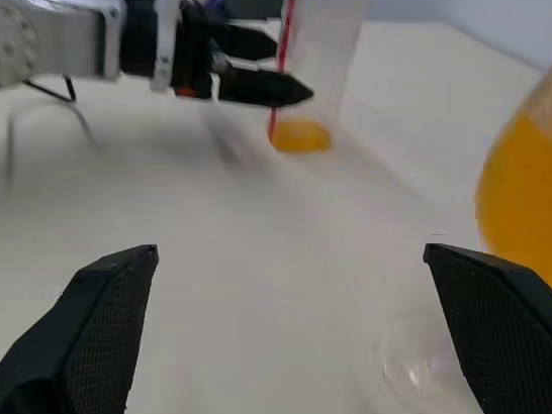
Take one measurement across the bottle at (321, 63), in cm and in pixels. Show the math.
Real size: about 6.1 cm
Endpoints: (277, 58), (349, 67)
Apparent size = sqrt((349 - 277)^2 + (67 - 58)^2) = 73 px
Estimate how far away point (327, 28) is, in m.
0.292
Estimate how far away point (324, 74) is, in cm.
31.6
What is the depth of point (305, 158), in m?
0.353
